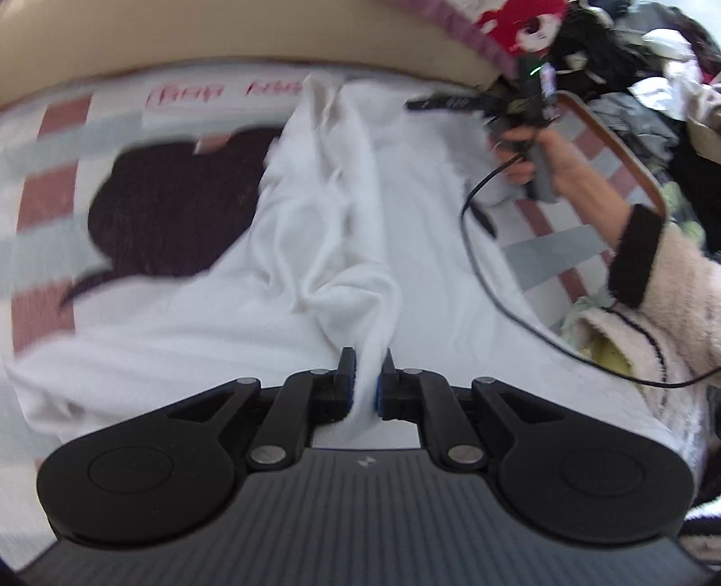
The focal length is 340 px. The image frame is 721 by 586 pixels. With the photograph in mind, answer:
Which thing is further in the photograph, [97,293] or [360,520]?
[97,293]

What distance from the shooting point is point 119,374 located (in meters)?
0.156

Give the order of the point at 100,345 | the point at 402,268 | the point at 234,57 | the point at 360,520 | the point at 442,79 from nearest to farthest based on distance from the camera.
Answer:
the point at 360,520
the point at 100,345
the point at 402,268
the point at 234,57
the point at 442,79

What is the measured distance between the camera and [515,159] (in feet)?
1.201

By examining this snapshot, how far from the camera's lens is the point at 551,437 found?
0.199 feet

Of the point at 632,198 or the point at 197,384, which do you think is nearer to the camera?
the point at 197,384

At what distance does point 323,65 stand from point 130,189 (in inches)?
13.07

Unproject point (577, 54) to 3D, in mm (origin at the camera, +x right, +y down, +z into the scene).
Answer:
(498, -533, 531)

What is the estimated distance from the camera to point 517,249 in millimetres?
385

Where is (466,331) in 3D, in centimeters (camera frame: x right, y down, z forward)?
(9.0, 4.3, 28.7)

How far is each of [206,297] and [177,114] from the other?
214 mm

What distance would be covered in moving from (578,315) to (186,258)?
0.440 meters

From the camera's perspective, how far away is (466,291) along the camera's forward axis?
1.009ft

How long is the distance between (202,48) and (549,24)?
0.620m

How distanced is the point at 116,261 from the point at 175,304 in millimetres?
60

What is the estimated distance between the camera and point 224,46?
0.333 metres

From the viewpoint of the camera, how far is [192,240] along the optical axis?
0.221 m

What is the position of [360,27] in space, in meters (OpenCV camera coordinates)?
(-0.006, -0.375, 0.391)

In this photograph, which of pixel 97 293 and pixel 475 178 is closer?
pixel 97 293

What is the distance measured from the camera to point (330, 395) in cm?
9.6

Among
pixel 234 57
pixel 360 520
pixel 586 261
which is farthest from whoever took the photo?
pixel 586 261

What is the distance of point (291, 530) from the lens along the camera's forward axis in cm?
4.2

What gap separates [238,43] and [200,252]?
1.052 feet
